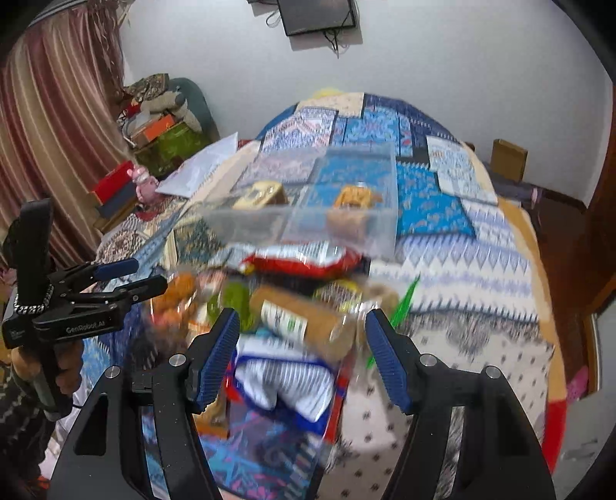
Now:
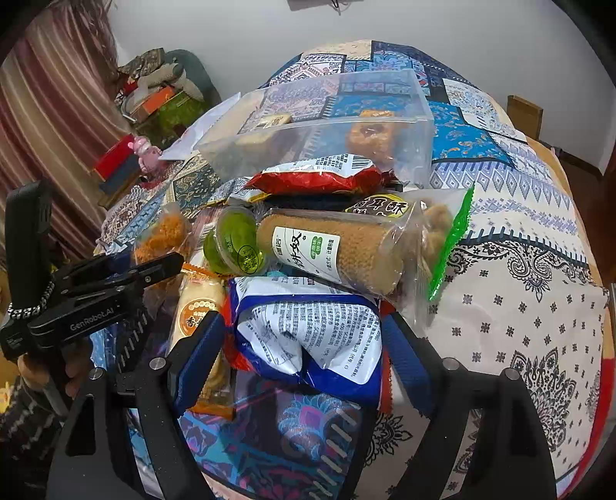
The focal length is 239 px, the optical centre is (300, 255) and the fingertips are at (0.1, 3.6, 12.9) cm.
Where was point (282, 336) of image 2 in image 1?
[264, 384]
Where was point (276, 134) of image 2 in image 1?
[267, 208]
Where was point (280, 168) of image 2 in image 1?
[270, 251]
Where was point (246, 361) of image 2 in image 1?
[239, 396]
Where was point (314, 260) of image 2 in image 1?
[289, 333]
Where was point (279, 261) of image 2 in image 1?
[265, 326]
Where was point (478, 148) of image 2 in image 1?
[444, 222]
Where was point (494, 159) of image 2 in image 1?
[457, 232]
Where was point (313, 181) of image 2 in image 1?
[295, 267]
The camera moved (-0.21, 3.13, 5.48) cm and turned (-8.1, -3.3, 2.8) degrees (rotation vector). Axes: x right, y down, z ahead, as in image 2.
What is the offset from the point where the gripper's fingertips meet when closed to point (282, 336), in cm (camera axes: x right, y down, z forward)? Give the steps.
Same point in image 1: (264, 384)
Lens distortion: too large to triangulate
Depth ≈ 10.3 cm
Right of the camera ≈ -0.9 cm
Down from the camera ≈ 3.6 cm
From the fingertips = (right, down, depth) - fingertips = (-0.9, 3.6, 10.3) - (0.1, 3.6, 12.9) = (-1.0, 0.0, -2.6) cm
Between the fingers? maybe
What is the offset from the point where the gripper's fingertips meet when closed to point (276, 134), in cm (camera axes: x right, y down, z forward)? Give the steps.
Same point in image 1: (267, 208)
Lens distortion: too large to triangulate
Depth ≈ 20.3 cm
Right of the camera ≈ -2.3 cm
Down from the camera ≈ -11.3 cm
From the fingertips = (right, down, depth) - fingertips = (-2.3, -11.3, 20.3) - (0.1, 3.6, 12.9) = (-2.4, -14.9, 7.4) cm
Between the fingers? no
